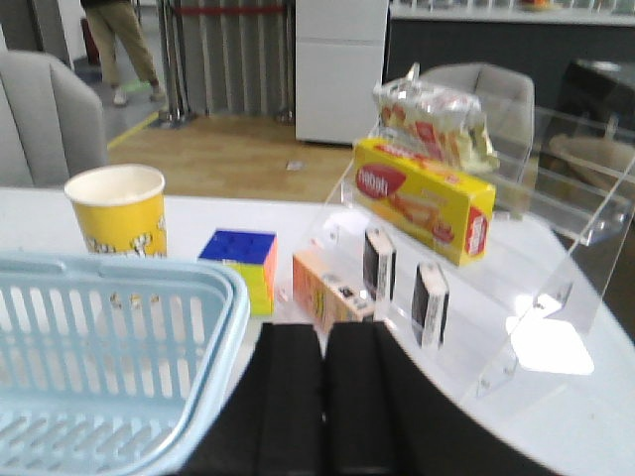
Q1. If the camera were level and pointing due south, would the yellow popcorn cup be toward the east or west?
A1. east

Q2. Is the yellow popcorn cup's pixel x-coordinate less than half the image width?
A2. yes

